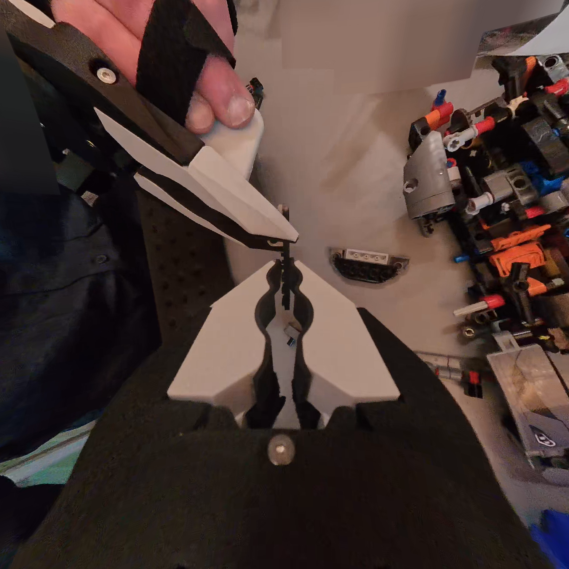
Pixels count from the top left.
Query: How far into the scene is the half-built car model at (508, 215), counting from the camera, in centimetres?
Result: Depth: 13.7 cm.
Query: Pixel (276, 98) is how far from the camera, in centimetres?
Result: 23.9 cm, roughly.
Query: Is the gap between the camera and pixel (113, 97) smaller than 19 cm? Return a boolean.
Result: True
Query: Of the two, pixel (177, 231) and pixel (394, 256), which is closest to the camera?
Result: Looks like pixel (394, 256).
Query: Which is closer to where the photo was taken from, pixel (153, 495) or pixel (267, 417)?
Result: That would be pixel (153, 495).
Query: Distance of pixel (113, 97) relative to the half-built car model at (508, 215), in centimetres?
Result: Roughly 19.9 cm.
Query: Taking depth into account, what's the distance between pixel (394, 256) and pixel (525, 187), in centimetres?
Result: That's roughly 7.7 cm.
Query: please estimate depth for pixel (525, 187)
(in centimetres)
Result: Pixel (525, 187) sits about 12.3 cm away.
